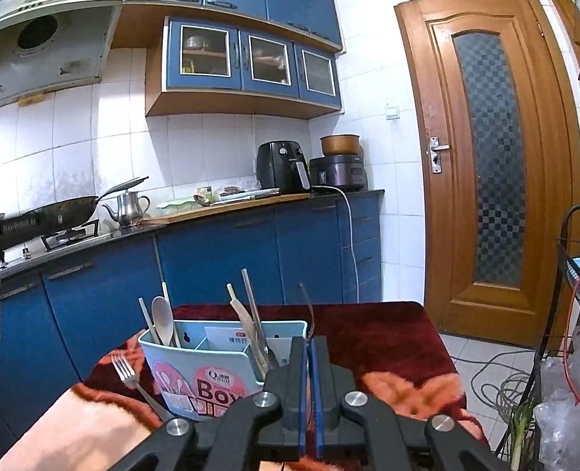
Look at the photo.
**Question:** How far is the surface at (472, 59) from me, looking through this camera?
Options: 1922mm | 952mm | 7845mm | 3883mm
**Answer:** 952mm

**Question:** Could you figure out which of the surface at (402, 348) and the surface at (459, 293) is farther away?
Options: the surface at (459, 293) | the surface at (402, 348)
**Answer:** the surface at (459, 293)

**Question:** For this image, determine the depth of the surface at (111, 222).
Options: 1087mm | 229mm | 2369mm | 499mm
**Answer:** 1087mm

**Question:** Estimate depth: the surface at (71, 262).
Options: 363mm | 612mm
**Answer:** 612mm

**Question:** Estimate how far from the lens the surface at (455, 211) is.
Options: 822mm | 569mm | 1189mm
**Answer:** 1189mm

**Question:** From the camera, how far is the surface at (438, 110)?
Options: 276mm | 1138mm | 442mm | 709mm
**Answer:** 1138mm

